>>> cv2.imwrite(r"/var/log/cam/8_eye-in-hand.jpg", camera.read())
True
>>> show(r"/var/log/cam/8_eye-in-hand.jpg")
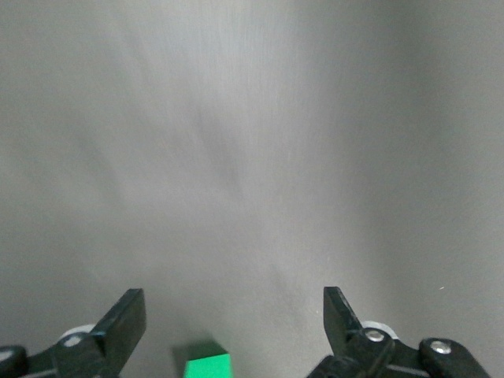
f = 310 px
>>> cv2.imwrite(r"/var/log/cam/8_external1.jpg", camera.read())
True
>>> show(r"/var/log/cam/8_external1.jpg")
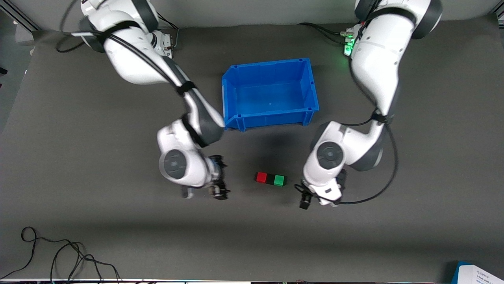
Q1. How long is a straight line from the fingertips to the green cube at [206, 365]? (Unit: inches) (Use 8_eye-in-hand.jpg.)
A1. 4.8 inches

